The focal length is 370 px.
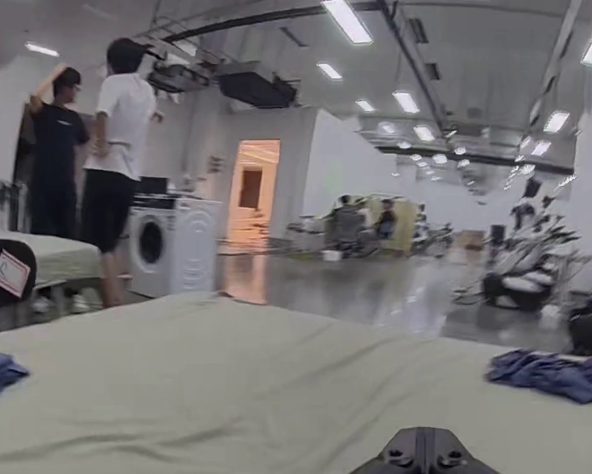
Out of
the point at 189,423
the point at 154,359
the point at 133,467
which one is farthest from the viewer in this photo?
the point at 154,359

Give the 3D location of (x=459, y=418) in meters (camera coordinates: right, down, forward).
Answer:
(0.288, 0.340, 0.584)

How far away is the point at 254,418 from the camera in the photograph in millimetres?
588

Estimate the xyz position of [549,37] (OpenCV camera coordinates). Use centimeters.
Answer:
(466.0, -431.5, 561.0)

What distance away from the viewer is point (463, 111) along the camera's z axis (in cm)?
810.9

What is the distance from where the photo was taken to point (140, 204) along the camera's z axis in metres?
3.159

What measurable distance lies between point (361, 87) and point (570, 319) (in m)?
7.612

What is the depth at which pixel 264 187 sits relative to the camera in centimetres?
843.9

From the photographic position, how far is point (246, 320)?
1.185 meters

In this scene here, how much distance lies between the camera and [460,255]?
7392 millimetres

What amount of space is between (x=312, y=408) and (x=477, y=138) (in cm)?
888.9

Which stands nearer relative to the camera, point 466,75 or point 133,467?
point 133,467

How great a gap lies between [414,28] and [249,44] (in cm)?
376.8

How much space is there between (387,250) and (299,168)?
8.521 feet

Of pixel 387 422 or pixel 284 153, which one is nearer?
pixel 387 422

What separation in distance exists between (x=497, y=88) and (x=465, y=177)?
99.55 inches

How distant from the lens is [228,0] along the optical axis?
23.489 feet

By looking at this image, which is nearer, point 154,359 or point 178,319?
point 154,359

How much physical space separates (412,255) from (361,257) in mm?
1204

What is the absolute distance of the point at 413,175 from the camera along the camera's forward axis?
8.114 meters

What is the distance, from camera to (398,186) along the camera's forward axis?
8227 millimetres

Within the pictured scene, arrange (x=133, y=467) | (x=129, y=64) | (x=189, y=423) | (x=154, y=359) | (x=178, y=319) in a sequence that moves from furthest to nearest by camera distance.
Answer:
(x=129, y=64)
(x=178, y=319)
(x=154, y=359)
(x=189, y=423)
(x=133, y=467)

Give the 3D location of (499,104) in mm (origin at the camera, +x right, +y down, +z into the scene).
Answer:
(4658, -3383, 7686)
